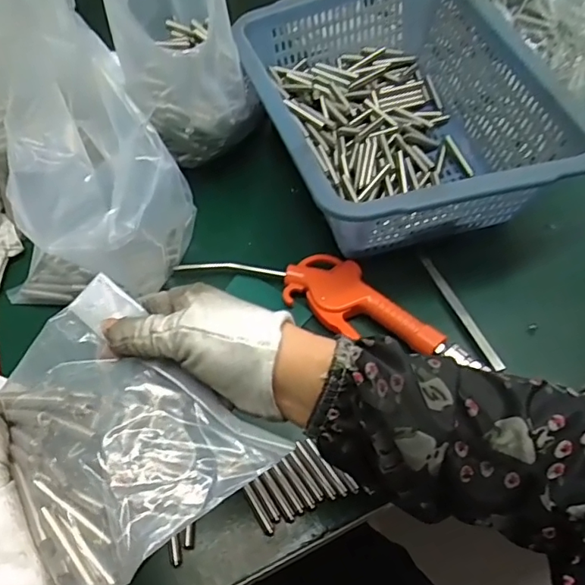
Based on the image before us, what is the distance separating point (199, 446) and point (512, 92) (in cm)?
43.3

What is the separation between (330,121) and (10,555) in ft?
1.578

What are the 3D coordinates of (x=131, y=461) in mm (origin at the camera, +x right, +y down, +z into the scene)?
(-78, 82, 237)

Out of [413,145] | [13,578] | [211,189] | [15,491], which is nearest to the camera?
[13,578]

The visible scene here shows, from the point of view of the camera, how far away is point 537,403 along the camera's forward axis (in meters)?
0.261

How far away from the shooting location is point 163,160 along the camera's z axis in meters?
0.395

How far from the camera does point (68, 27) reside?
1.269 feet

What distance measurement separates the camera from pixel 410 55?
0.633 metres

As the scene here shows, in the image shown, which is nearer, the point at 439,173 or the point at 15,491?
the point at 15,491

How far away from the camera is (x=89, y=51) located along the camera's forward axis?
38.7 centimetres

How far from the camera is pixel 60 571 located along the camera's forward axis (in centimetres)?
22.2

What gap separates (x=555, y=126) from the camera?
18.34 inches

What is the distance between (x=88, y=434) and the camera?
0.827 feet

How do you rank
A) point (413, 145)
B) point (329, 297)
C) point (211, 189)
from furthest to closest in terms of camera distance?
point (211, 189)
point (413, 145)
point (329, 297)

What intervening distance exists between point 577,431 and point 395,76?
1.539ft

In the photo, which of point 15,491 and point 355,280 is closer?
point 15,491

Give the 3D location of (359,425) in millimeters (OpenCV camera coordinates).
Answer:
(33, 67, 255)

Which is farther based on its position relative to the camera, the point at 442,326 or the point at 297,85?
the point at 297,85

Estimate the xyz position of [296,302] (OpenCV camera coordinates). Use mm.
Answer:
(2, 11, 453)

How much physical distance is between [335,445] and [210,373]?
7.7 cm

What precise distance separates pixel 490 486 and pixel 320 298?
217 mm

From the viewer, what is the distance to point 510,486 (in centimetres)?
24.7

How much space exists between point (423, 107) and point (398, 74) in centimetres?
4.4
